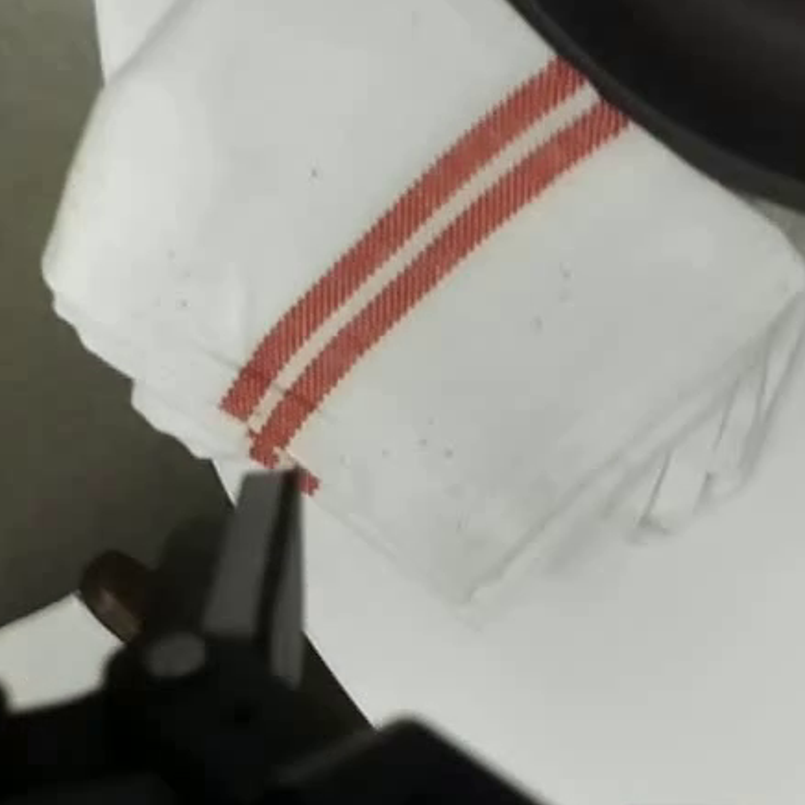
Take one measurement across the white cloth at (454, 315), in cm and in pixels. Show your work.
Real size ≈ 21.0 cm
Edge pixels: (155, 36), (679, 524)
Size in the image = sqrt((679 - 155)^2 + (524 - 36)^2) = 716 px
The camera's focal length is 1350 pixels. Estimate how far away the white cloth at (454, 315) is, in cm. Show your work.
Depth = focal length * real size / size in the image = 1350 * 21.0 / 716 = 39.6 cm
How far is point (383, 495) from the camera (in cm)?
40.1
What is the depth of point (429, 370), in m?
0.39
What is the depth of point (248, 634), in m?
0.12
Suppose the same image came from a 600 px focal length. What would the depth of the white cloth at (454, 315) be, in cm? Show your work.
Depth = focal length * real size / size in the image = 600 * 21.0 / 716 = 17.6 cm
